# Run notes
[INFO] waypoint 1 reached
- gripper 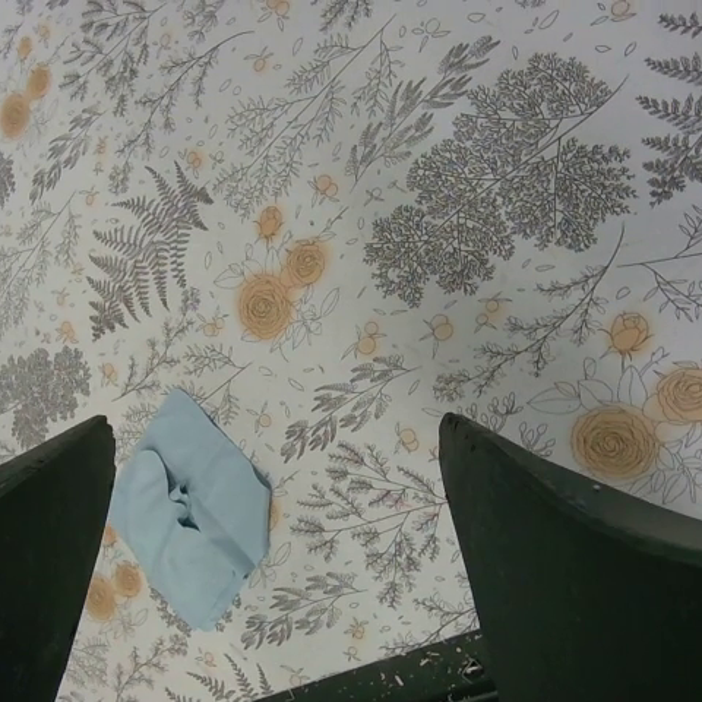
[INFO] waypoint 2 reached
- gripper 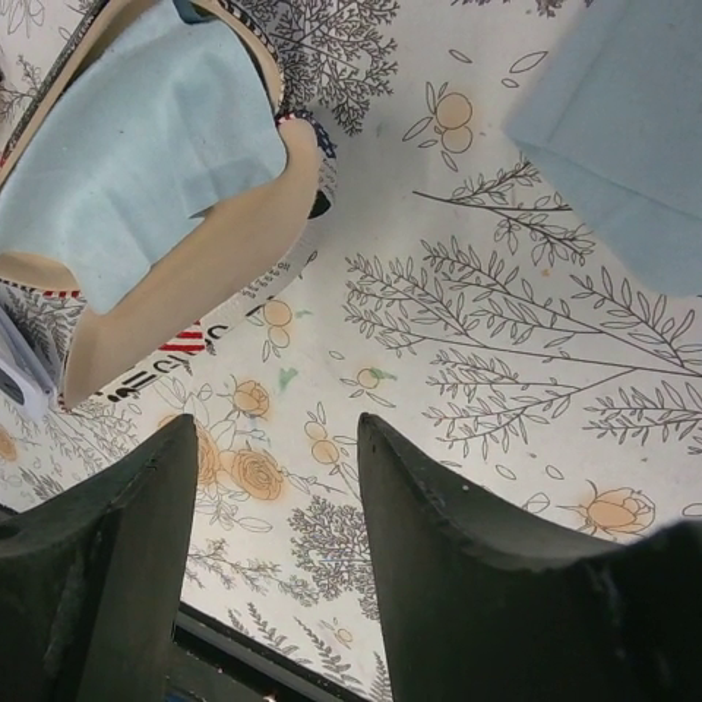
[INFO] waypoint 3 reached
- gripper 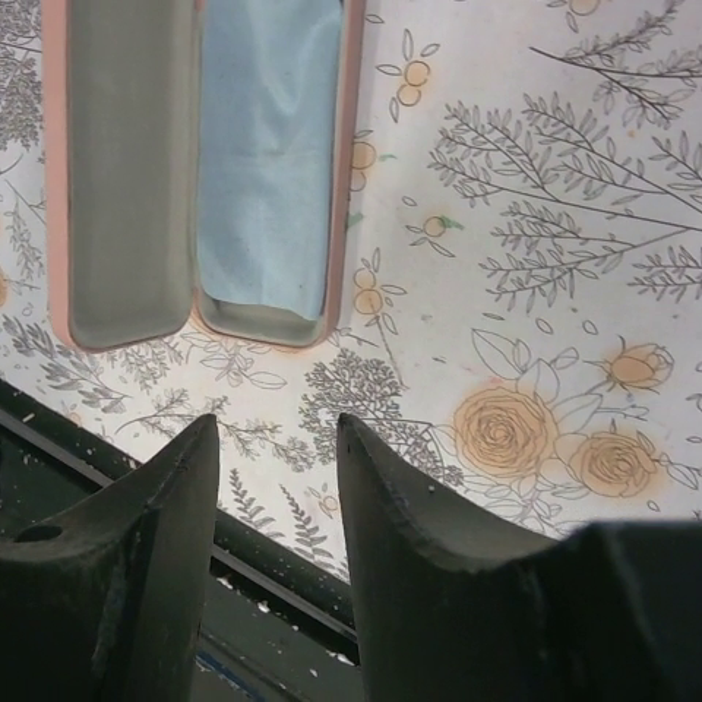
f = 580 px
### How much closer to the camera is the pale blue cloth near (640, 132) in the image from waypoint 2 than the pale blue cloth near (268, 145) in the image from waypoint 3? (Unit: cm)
10.8 cm

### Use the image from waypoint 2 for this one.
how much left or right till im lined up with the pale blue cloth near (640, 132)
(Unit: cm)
right 9.2 cm

